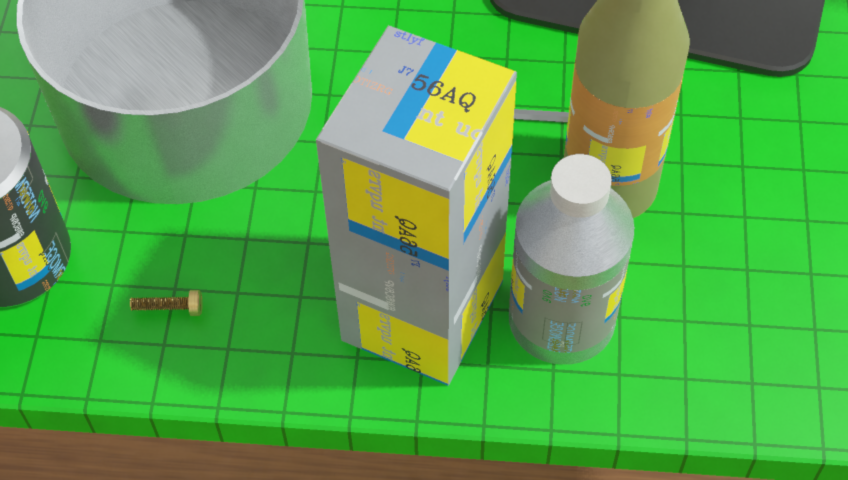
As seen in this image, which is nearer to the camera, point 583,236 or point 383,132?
point 383,132

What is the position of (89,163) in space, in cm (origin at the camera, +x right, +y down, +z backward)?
(-20.5, -4.7, -89.4)

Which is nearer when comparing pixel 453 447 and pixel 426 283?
pixel 426 283

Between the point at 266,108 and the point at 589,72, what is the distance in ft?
0.649

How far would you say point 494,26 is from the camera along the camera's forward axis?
0.976 m

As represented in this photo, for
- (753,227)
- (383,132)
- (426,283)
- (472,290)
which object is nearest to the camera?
(383,132)

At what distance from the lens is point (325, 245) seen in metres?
0.886

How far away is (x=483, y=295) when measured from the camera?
2.727 ft

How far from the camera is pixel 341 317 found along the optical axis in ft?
2.707

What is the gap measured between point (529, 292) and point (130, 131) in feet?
0.811

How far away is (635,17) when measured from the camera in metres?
0.752

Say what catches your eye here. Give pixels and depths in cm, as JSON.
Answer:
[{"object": "bottle", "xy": [569, 263], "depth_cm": 75.4}, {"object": "box", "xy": [418, 200], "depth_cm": 68.4}]

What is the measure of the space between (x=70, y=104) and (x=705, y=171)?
1.270ft

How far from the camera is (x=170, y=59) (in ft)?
3.146

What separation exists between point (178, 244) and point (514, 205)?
0.207 metres

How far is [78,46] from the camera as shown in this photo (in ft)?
3.139

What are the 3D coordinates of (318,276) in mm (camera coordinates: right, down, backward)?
(-63, 22, -874)

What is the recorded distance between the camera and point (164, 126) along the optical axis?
0.832m
